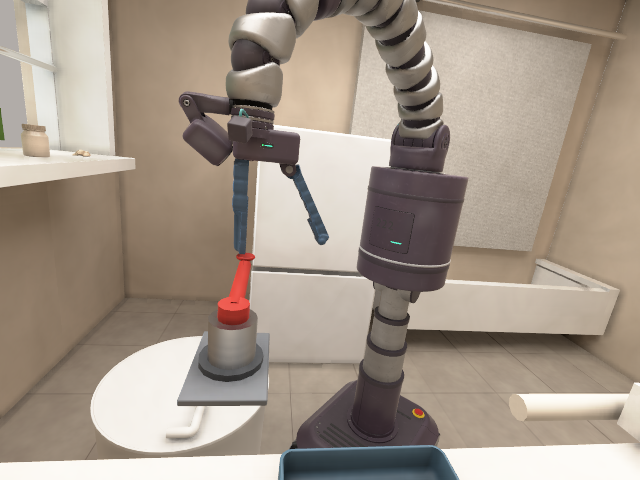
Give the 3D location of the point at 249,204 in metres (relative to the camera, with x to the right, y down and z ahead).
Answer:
(-0.502, -0.253, 2.287)

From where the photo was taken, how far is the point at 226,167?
7.218 ft

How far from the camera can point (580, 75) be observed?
2261 mm

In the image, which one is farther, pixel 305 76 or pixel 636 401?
pixel 305 76

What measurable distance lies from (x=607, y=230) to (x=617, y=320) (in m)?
0.617

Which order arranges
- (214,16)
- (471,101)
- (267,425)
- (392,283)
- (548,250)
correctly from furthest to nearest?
(548,250) → (471,101) → (214,16) → (267,425) → (392,283)

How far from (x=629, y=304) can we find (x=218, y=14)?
10.458 feet

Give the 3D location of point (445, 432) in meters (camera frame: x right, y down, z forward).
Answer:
(0.576, 0.883, 1.475)

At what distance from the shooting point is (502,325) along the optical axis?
2.085m

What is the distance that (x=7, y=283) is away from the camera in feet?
4.181

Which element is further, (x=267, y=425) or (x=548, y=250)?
(x=548, y=250)

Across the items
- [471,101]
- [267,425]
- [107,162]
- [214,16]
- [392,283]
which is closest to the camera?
[392,283]

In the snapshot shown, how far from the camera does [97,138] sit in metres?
1.435

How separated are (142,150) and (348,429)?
6.640 ft

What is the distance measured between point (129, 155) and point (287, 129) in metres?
1.255

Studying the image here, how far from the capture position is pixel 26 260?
4.481 feet

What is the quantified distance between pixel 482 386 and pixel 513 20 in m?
2.388

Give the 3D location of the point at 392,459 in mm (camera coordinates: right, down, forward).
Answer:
(62, 187, 274)

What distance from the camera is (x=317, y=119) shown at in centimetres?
219.4

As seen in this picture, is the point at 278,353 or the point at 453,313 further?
the point at 453,313

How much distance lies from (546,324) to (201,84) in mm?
2738

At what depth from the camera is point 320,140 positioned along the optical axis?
1.520 meters

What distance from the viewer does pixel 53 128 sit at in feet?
4.588
